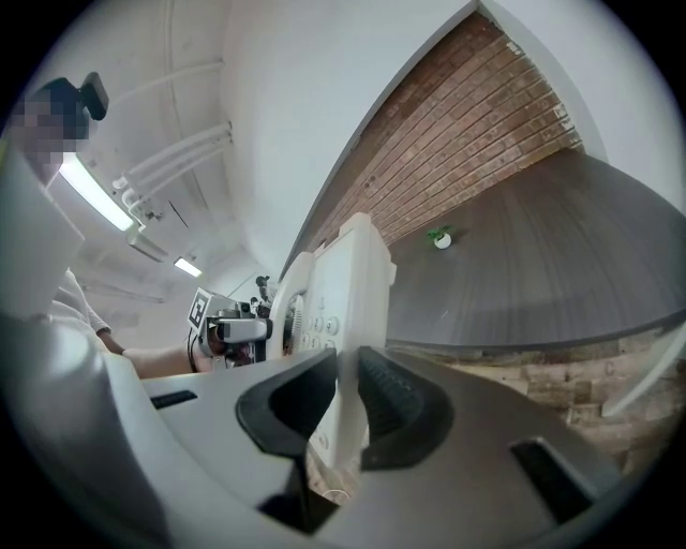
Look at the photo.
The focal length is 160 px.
Comparing the point at [278, 234] and the point at [358, 134], the smaller distance from the camera belongs to the point at [358, 134].
Comparing the point at [279, 179] and the point at [272, 152], the smaller distance from the camera belongs to the point at [272, 152].
Comparing the point at [346, 351] and the point at [244, 134], the smaller distance from the camera belongs to the point at [346, 351].
The segment joining the point at [358, 134] and the point at [215, 281] has a length of 205 inches.
The point at [215, 281] is at a depth of 156 inches.
The point at [279, 179] lies at a distance from the point at [278, 234] of about 40 inches.
